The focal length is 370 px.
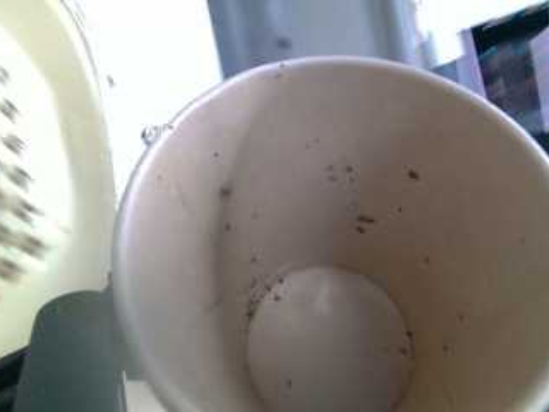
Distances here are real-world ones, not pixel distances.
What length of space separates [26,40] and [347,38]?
5.143ft

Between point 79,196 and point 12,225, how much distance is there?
0.024 metres

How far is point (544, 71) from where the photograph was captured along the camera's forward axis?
5.503ft

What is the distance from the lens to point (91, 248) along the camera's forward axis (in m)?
0.140

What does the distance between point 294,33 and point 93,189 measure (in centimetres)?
163.3

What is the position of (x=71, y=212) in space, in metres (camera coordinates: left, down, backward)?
(0.079, 0.002, -0.146)

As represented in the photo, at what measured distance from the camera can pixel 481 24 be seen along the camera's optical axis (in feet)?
5.583

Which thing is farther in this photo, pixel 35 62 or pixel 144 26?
pixel 144 26

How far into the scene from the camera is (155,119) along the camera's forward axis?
324mm

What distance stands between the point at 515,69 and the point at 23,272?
83.52 inches

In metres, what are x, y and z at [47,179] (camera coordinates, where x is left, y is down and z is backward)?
(0.087, -0.010, -0.144)

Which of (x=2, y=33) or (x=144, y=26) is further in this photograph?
(x=144, y=26)

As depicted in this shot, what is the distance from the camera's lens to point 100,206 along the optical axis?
0.145 meters

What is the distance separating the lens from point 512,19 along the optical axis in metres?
1.664

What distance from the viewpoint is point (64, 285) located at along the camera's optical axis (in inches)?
5.28

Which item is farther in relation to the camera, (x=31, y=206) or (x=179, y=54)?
(x=179, y=54)

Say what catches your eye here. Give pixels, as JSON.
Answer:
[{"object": "beige paper cup", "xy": [350, 249]}]

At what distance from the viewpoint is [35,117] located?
0.471 ft
